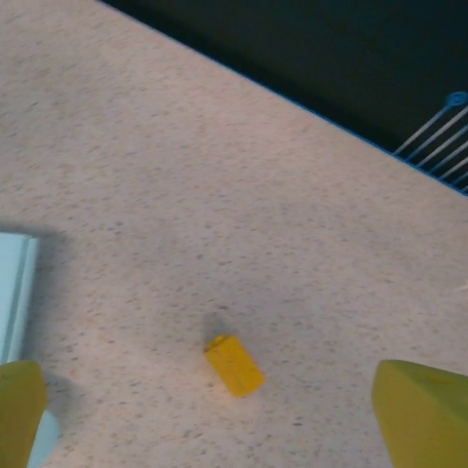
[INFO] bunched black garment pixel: Not in view.
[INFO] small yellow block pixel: (234,365)
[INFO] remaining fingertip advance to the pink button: No pink button visible.
